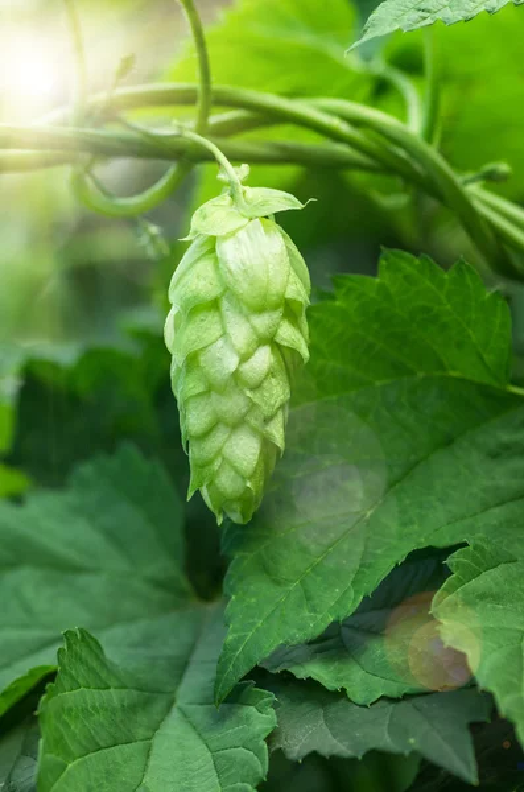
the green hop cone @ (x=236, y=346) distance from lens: 21.8 cm
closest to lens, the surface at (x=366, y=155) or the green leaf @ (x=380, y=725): the green leaf @ (x=380, y=725)
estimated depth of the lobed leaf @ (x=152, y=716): 24.6 cm
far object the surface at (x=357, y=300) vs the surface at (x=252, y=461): the surface at (x=357, y=300)
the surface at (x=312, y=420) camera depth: 25.7 cm
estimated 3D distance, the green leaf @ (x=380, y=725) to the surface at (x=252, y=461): 4.6 cm
